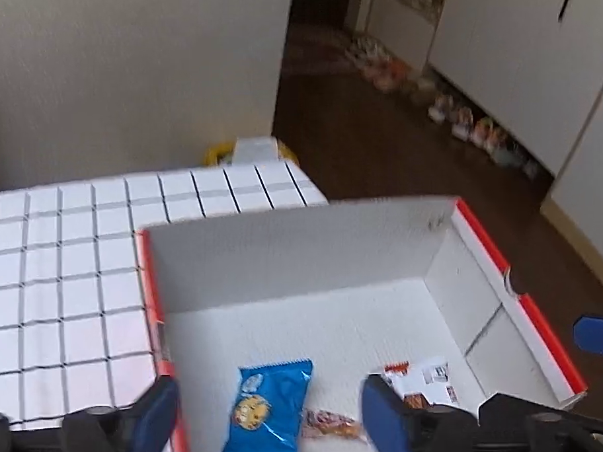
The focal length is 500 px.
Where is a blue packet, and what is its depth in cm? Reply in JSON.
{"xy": [266, 412], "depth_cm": 33.2}
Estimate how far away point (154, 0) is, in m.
1.009
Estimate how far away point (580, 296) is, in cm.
160.3
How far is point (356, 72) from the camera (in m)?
2.569
